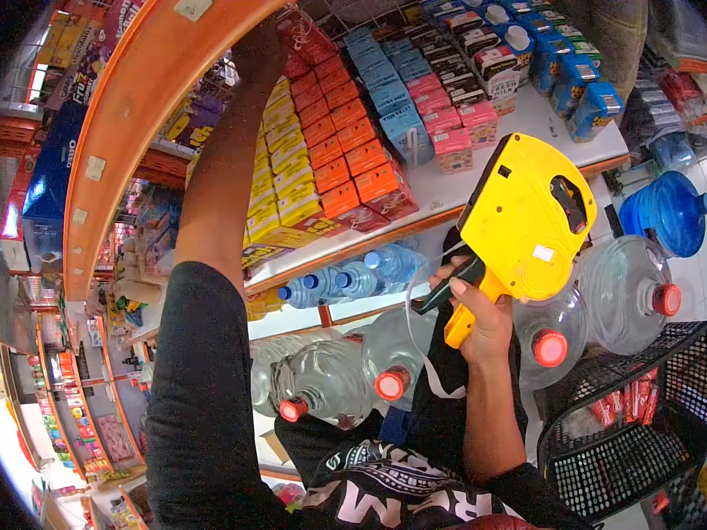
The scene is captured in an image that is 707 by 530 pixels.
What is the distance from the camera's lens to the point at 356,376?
695mm

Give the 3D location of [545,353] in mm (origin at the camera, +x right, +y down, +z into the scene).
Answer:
(291, 135, 321)

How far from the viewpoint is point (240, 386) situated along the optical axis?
200 mm

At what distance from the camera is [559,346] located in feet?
1.02

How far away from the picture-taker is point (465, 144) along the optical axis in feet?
0.99

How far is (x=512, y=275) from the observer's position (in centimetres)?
22.3

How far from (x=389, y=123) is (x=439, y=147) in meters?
0.07

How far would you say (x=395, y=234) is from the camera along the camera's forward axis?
45.5cm

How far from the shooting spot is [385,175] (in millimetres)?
314

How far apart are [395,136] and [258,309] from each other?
2.540 ft

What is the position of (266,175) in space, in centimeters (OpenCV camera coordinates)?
(-13.8, -14.1, 39.5)

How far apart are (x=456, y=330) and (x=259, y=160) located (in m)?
0.38

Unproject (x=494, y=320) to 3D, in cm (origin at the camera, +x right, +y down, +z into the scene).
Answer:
(13.7, 5.4, 23.4)

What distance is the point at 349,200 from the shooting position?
33.6 centimetres

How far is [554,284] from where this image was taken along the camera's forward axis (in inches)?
8.38
